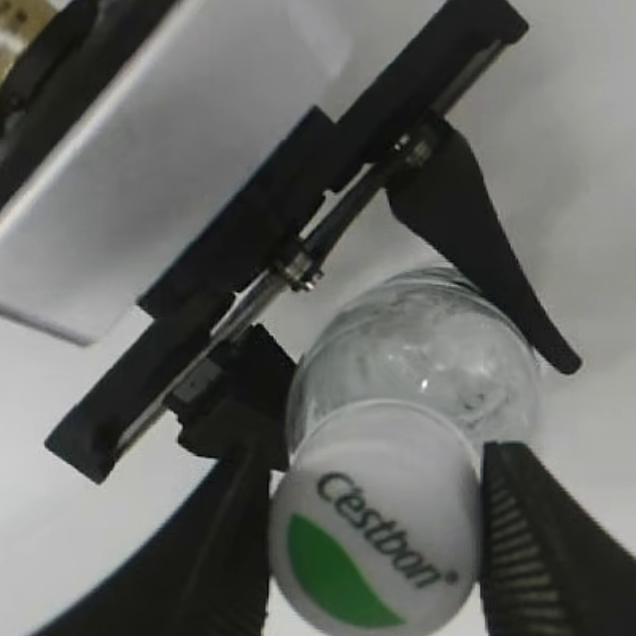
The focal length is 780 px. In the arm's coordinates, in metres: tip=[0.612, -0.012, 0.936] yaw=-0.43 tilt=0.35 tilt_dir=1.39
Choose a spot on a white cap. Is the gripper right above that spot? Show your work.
White cap: at (374, 544)
Going straight down, the gripper lands at: (378, 504)
Error right in the picture ≈ -0.001 m
Error up in the picture ≈ -0.004 m
Picture right, in the arm's axes = (cos(yaw), sin(yaw)) = (cos(-0.43), sin(-0.43)) = (0.909, -0.417)
Picture up, in the arm's axes = (-sin(yaw), cos(yaw)) = (0.417, 0.909)
Move = error right × picture right + error up × picture up = -0.001 × (0.909, -0.417) + (-0.004) × (0.417, 0.909) = (-0.003, -0.003) m
Goal = tip + move = (0.612, -0.012) + (-0.003, -0.003) = (0.609, -0.015) m
Distance to move = √((-0.003)² + (-0.003)²) = 0.004 m
Lined up (within 0.02 m)? 0.004 < 0.02, so yes
